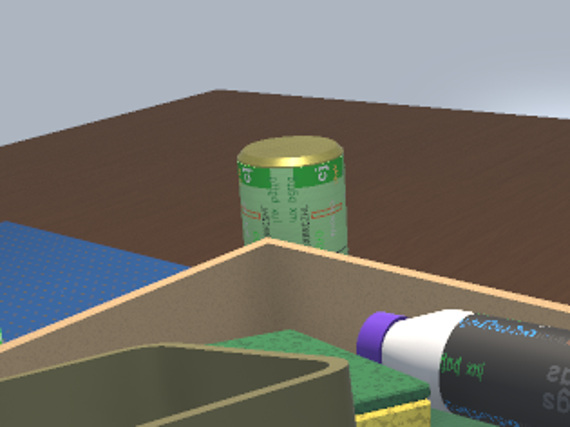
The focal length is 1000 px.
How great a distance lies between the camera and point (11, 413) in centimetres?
34.7

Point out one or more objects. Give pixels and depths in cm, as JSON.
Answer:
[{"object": "bottle", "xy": [525, 375], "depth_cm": 38.7}]

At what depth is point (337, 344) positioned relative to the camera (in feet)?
1.907

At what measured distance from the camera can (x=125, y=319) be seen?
1.721 feet

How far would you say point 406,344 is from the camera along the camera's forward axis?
431mm
